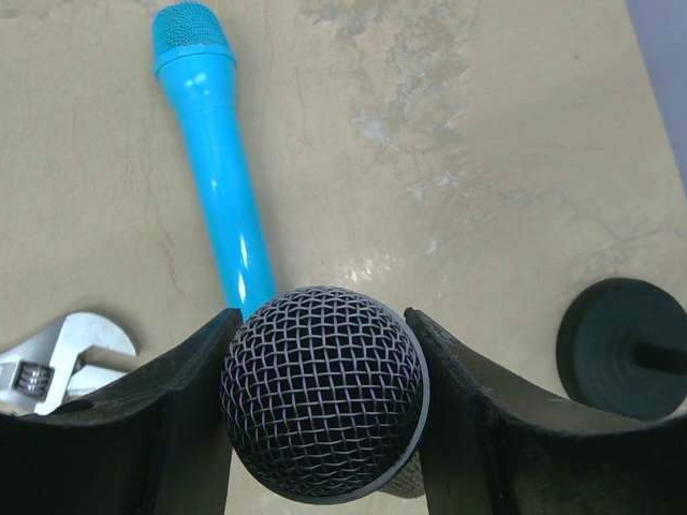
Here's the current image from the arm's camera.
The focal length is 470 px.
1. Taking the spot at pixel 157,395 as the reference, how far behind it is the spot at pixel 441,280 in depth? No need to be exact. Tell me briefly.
0.25 metres, approximately.
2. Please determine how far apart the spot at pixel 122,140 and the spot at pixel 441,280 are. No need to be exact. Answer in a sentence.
It comes to 0.23 metres.
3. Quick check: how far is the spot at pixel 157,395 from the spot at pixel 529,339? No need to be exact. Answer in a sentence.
That's roughly 0.31 metres.
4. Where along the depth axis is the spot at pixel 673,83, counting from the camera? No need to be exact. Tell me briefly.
Roughly 0.37 metres from the viewpoint.
